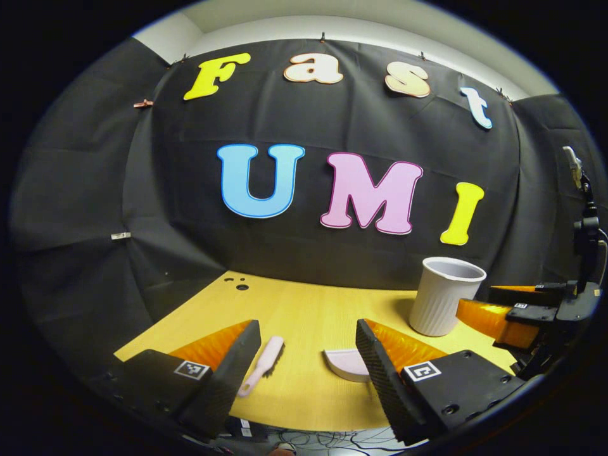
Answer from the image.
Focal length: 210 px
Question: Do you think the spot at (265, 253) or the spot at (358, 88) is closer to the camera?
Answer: The nearer one is the spot at (358, 88).

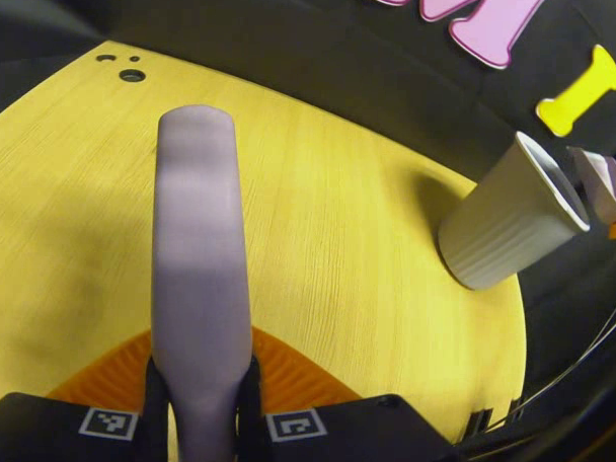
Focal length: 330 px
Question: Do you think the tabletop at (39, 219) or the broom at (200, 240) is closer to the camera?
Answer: The nearer one is the broom.

